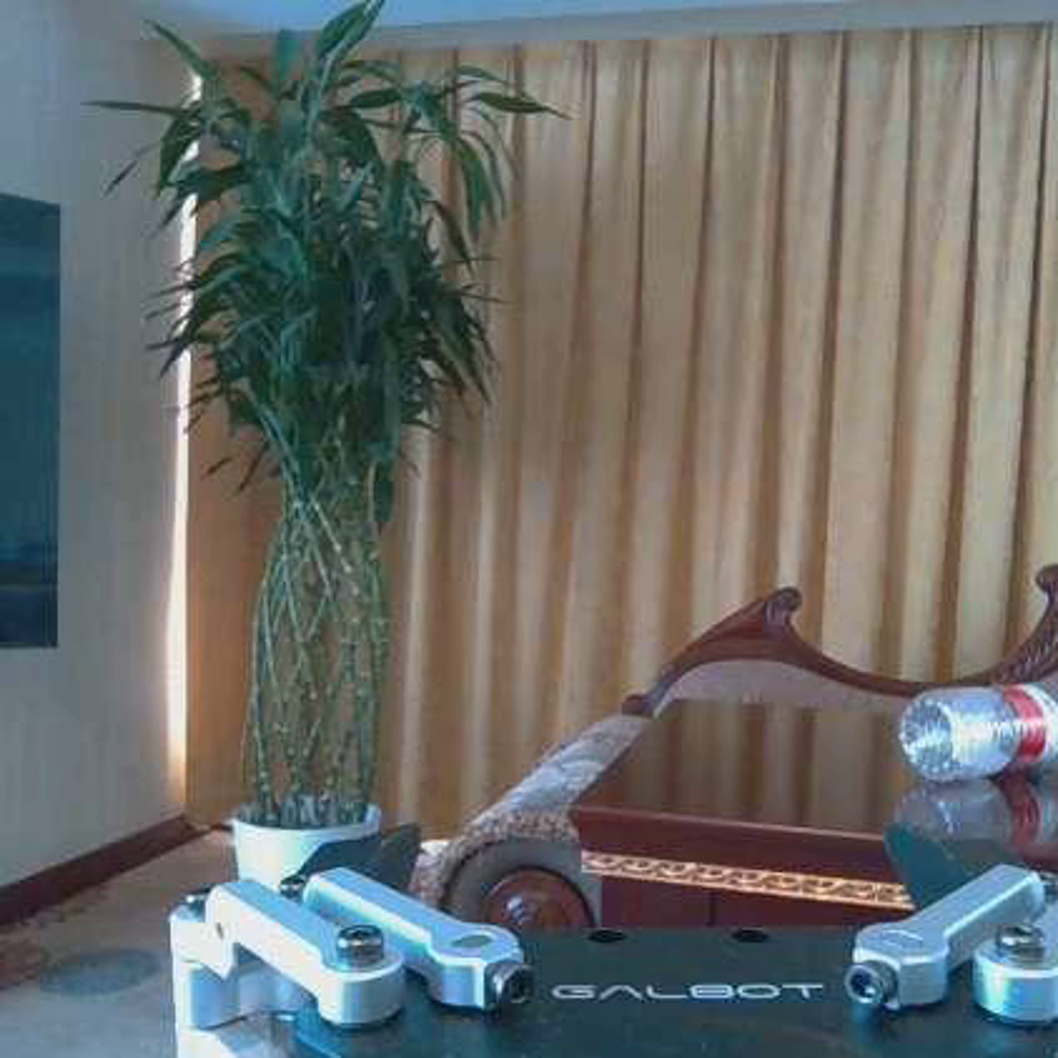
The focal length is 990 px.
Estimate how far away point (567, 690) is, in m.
2.820
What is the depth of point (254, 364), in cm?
206.8
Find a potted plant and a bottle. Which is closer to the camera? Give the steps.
Potted plant: at (327, 307), depth ~ 203.8 cm
Bottle: at (961, 733), depth ~ 68.0 cm
Compare the depths: 68.0 < 203.8
Closer: bottle
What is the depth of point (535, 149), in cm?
273.6
